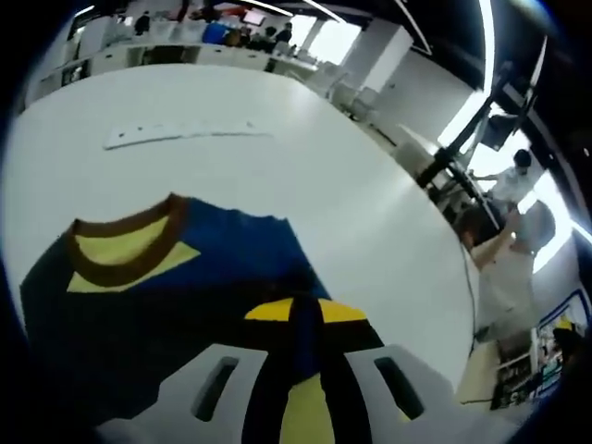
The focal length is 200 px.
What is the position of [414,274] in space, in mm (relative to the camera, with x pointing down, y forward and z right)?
(89, 262, 172)

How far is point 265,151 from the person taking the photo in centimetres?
29.2

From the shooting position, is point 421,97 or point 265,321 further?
point 421,97

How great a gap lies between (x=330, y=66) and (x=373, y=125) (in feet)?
9.85

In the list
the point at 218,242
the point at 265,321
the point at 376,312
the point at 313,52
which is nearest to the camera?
the point at 265,321

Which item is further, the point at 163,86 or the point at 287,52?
the point at 287,52

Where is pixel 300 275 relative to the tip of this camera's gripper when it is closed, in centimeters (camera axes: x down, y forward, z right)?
(0.4, 5.3, -0.1)

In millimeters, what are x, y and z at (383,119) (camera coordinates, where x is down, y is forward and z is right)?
(-2366, 4080, 1924)

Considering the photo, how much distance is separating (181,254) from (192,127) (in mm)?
225

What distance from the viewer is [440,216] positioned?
0.49m

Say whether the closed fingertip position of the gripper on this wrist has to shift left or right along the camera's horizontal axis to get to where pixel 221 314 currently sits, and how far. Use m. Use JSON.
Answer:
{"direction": "left", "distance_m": 0.060}

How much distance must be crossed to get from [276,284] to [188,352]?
96 mm

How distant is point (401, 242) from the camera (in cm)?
29.8

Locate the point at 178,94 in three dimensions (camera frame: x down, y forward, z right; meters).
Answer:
(-0.275, 0.310, -0.282)

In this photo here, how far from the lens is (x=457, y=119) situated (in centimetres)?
286.7

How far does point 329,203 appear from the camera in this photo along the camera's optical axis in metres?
0.28

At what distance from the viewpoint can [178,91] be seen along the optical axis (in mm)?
323

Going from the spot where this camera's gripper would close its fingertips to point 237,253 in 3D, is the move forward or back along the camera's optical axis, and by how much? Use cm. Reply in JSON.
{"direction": "forward", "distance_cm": 4.1}

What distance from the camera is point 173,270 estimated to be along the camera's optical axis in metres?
0.13

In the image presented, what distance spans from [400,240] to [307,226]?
0.18 metres

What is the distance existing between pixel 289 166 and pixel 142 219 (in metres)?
0.22

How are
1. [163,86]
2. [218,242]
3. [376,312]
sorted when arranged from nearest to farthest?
[218,242] < [376,312] < [163,86]

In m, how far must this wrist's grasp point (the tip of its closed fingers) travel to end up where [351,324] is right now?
0.05

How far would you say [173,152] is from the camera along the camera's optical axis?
0.683 ft

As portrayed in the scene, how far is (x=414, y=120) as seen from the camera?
3.56 meters

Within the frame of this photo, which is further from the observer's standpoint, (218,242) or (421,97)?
(421,97)

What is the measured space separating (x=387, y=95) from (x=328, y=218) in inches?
195.56
